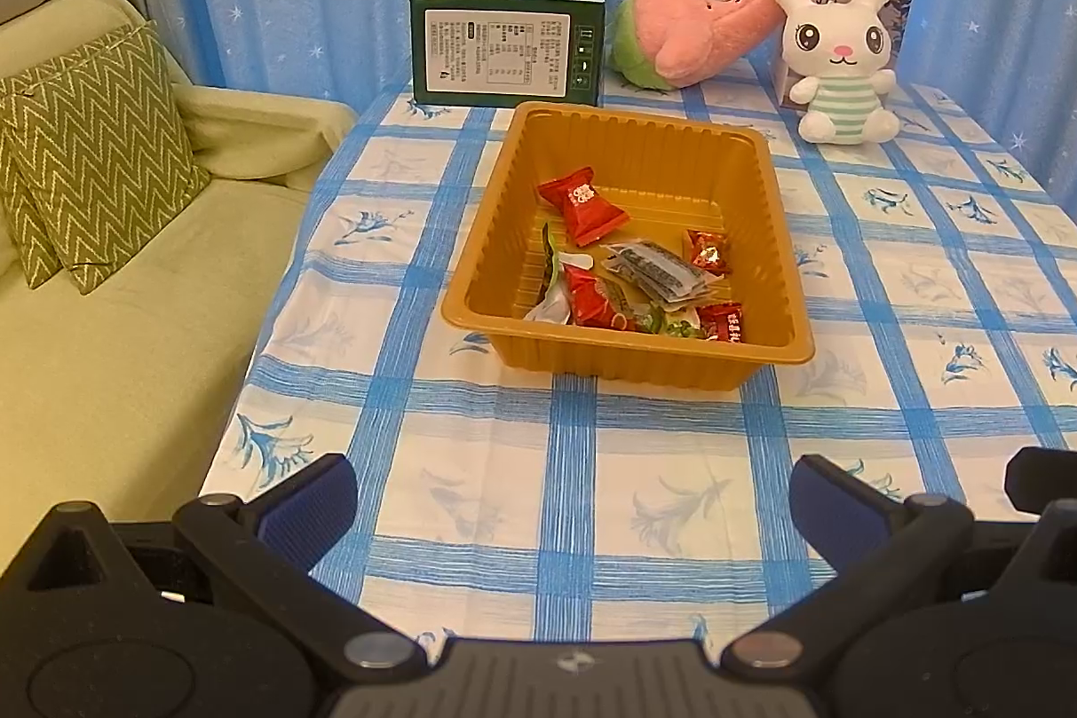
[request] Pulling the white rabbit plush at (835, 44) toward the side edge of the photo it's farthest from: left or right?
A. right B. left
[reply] B
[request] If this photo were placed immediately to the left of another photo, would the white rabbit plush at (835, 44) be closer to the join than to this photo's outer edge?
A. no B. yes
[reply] B
